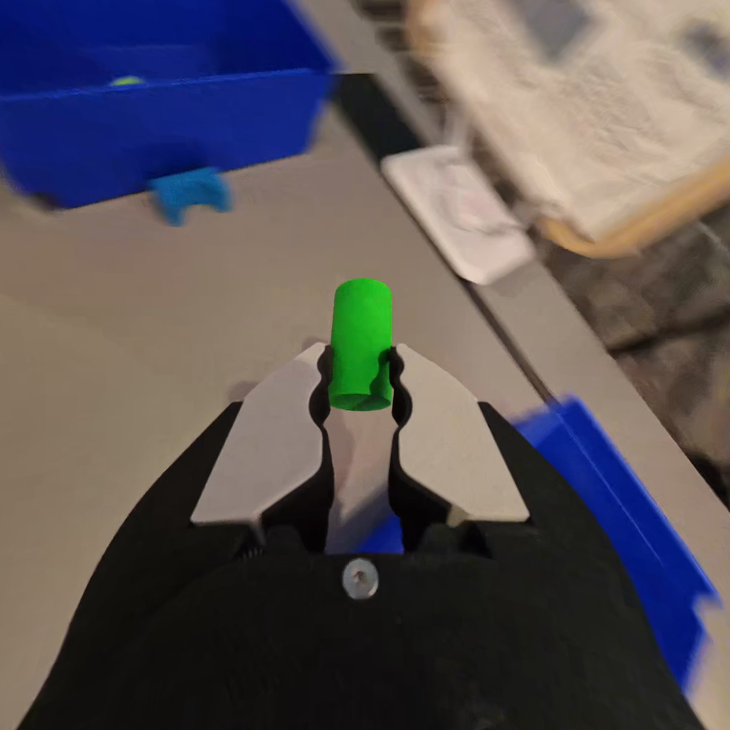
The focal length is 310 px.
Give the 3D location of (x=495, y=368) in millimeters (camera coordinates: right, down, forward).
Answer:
(167, 5, 393)

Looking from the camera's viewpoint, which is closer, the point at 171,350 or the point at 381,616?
the point at 381,616

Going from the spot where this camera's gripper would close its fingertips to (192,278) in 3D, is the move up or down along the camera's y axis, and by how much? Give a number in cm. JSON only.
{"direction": "up", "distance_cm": 7.7}

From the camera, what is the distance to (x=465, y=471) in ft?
0.24

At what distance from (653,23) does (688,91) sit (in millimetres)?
58

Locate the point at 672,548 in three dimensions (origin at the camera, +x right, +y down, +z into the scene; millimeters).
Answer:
(270, 161, 270)

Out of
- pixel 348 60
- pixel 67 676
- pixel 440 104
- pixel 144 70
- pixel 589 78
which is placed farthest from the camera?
pixel 440 104

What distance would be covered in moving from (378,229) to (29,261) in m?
0.34

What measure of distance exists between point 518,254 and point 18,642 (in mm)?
635

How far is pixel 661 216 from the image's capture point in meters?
0.26

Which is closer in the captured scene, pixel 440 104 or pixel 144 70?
pixel 144 70

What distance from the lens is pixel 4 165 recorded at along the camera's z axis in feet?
0.71

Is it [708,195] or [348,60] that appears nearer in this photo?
[708,195]

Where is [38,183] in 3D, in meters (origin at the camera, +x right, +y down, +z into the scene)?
(-0.258, -0.144, 0.242)

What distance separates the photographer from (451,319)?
39.3 centimetres

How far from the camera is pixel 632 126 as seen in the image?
0.833 ft

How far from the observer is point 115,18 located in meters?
0.32

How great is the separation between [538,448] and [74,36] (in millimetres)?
651

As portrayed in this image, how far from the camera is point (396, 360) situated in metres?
0.12

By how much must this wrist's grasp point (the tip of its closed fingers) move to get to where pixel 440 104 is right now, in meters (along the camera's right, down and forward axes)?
(0.381, -1.301, 1.394)

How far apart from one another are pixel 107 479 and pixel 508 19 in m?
0.51

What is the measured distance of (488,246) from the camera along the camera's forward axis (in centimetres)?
45.6

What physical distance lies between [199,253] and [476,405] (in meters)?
0.32

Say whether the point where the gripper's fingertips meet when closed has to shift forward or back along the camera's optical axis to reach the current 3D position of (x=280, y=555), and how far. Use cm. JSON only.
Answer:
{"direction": "back", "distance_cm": 8.9}

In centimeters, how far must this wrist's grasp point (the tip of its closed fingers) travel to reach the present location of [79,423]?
23.9

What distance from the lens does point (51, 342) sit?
0.795 feet

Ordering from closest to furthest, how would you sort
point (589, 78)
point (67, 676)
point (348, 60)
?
1. point (67, 676)
2. point (589, 78)
3. point (348, 60)
